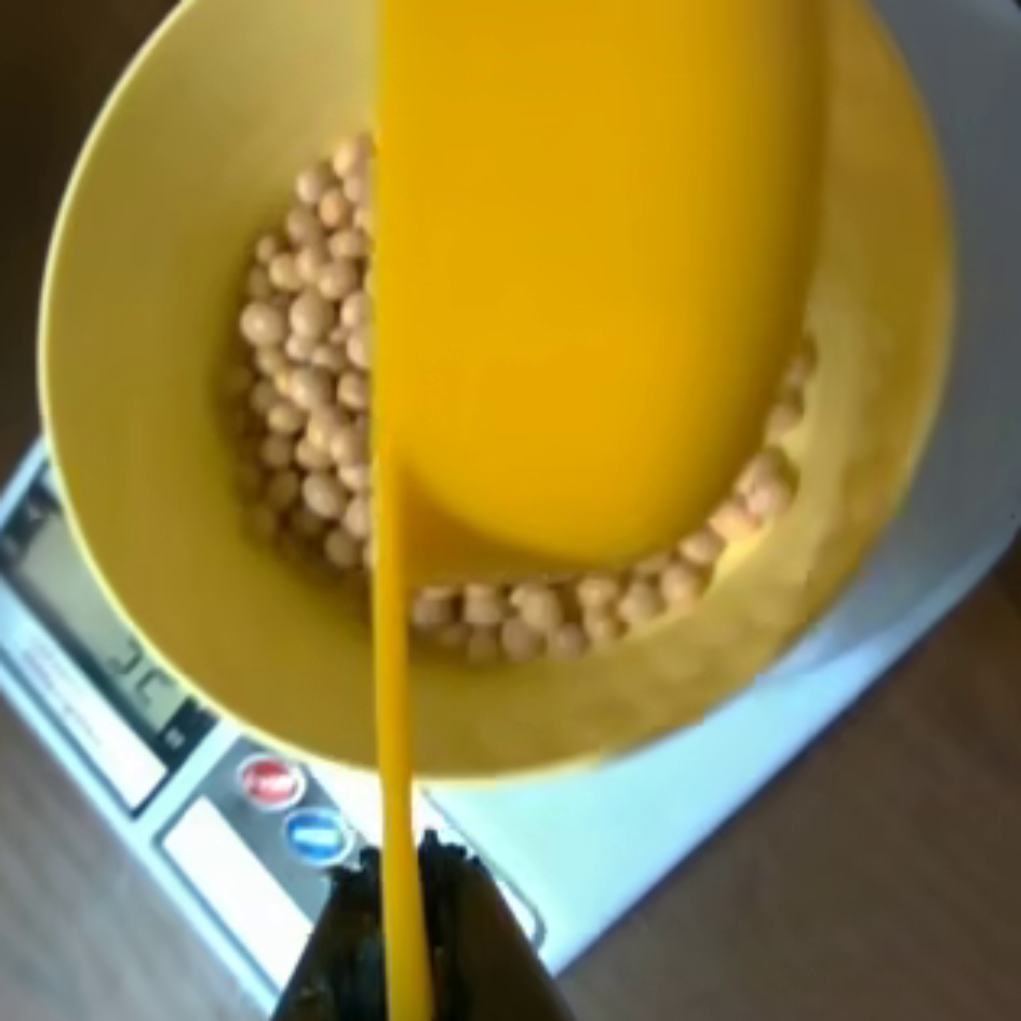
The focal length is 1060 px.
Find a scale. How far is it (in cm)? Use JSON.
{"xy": [244, 821], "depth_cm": 21.3}
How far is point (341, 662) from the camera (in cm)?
16.2
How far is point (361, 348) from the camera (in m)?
0.17
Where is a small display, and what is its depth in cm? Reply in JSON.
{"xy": [50, 568], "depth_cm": 23.0}
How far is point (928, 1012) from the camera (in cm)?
18.6
